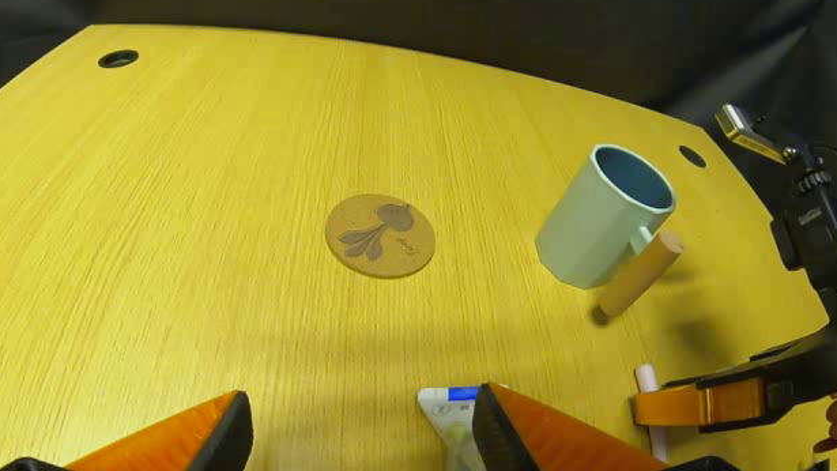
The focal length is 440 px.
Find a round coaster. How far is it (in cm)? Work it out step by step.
Pixel: (376, 228)
Opposite edges: (325, 225), (435, 247)
Apparent size = sqrt((435 - 325)**2 + (247 - 225)**2) = 112 px
Physical size ~ 8.2 cm
Distance = focal length * physical size / apparent size = 440 * 8.2 / 112 = 32.2 cm
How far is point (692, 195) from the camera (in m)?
0.458
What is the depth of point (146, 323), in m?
0.232
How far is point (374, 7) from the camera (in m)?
0.529
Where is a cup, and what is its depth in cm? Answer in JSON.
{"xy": [613, 211], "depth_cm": 25.3}
